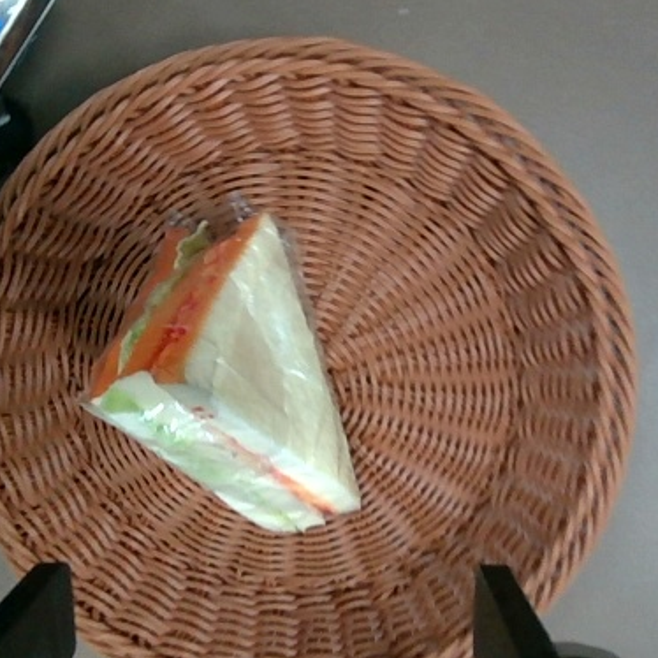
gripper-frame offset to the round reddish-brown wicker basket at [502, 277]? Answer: 0.092 m to the right, 0.063 m up, 0.164 m forward
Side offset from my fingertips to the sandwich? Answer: 0.021 m to the left
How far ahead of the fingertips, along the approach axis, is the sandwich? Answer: 0.068 m
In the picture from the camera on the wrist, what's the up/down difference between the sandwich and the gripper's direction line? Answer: 0.036 m up
